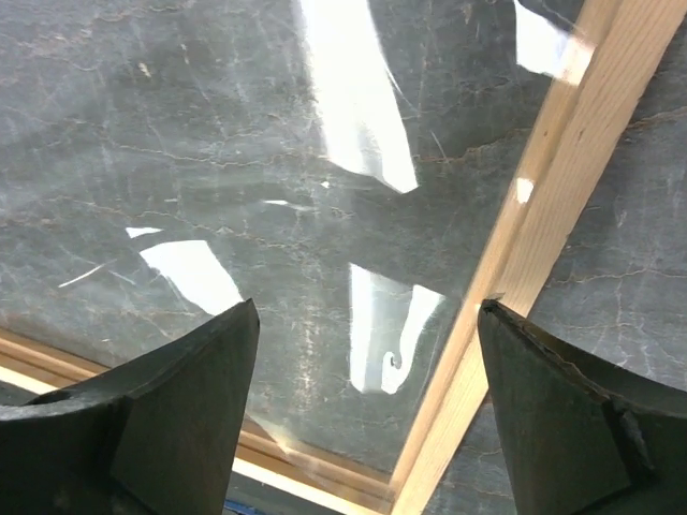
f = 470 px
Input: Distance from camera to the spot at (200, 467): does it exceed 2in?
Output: yes
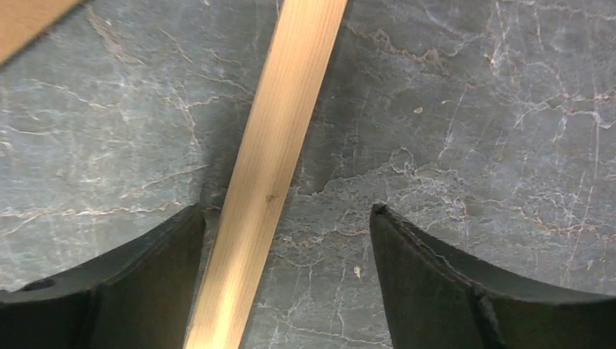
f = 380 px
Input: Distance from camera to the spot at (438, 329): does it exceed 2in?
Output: yes
